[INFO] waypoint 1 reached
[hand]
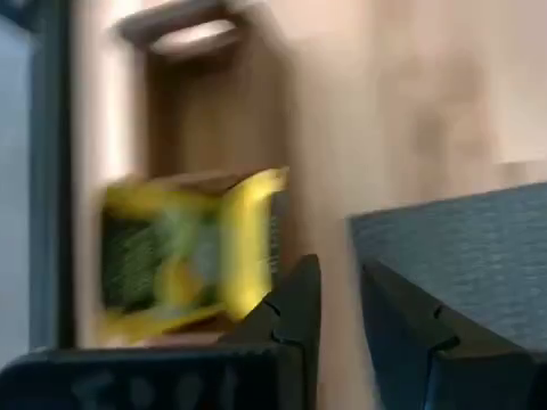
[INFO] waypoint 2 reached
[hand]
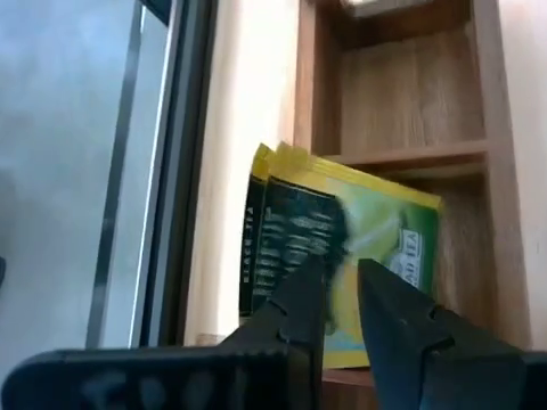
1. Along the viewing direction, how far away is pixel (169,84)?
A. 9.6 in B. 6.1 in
A. 9.6 in
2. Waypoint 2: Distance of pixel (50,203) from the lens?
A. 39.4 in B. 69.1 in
B. 69.1 in
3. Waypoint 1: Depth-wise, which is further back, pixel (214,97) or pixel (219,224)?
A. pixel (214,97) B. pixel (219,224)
A. pixel (214,97)
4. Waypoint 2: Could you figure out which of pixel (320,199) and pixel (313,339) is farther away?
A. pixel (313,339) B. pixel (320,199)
B. pixel (320,199)
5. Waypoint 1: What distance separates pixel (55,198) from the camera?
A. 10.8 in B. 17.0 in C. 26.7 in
A. 10.8 in
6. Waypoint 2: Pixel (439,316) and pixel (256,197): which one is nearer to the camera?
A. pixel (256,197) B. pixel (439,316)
B. pixel (439,316)
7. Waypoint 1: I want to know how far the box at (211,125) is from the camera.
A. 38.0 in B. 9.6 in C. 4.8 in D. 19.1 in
B. 9.6 in
